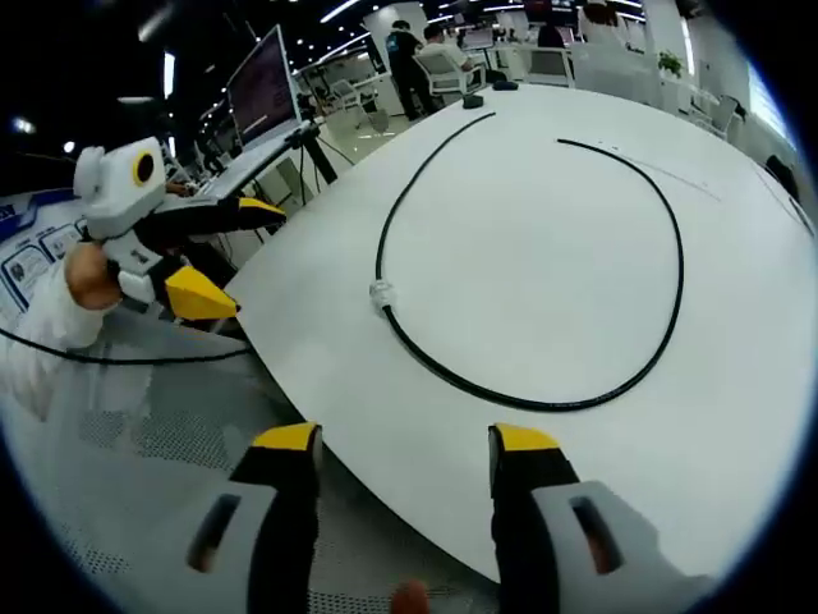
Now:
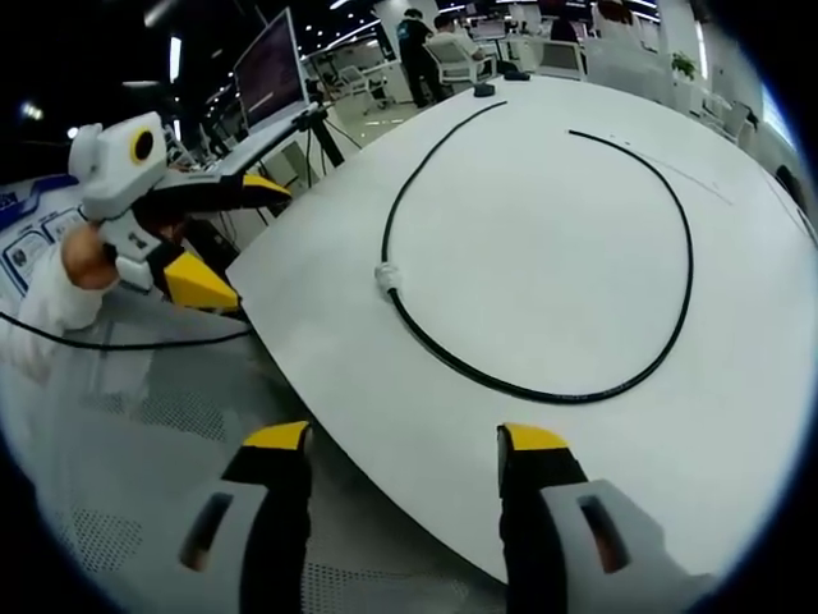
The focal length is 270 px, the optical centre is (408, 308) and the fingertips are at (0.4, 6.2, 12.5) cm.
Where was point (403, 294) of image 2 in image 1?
[397, 310]
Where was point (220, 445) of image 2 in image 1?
[218, 470]
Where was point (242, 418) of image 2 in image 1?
[243, 433]
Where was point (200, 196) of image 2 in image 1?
[198, 219]
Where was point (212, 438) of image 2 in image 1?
[211, 462]
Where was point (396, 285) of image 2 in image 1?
[391, 302]
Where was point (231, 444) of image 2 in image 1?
[235, 455]
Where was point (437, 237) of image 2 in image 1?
[429, 253]
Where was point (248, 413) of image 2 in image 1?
[249, 430]
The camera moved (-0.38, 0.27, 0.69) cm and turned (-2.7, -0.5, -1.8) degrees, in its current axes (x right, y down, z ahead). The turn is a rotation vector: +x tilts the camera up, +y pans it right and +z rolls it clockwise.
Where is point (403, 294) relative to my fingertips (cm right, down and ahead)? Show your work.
Same point in image 1: (397, 310)
Lens distortion: small
With the camera's turn undone = (397, 310) rotated by (2.7, 0.5, 1.8) degrees = (399, 297)
Disparity in x = 399 - 403 = -4 px, too small to triangulate
Estimated depth ≈ 25.7 cm
Right of the camera = (x - centre x) * depth / focal length = (403 - 408) * 25.7 / 270 = -0.5 cm
Down from the camera = (y - centre y) * depth / focal length = (294 - 308) * 25.7 / 270 = -1.3 cm
From the fingertips = (right, down, depth) - fingertips = (-0.5, -1.3, 25.7) - (0.4, 6.2, 12.5) = (-0.9, -7.5, 13.2) cm
Would the fingertips close on that exact spot? no
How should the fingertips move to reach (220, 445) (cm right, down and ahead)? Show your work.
Same point in image 1: (218, 470)
Lens distortion: too large to triangulate
Estimated depth ≈ 16.4 cm
Right of the camera ≈ -15.8 cm
Down from the camera ≈ 11.5 cm
From the fingertips = (right, down, depth) - fingertips = (-15.8, 11.5, 16.4) - (0.4, 6.2, 12.5) = (-16.2, 5.3, 3.9) cm
Would the fingertips close on that exact spot? no
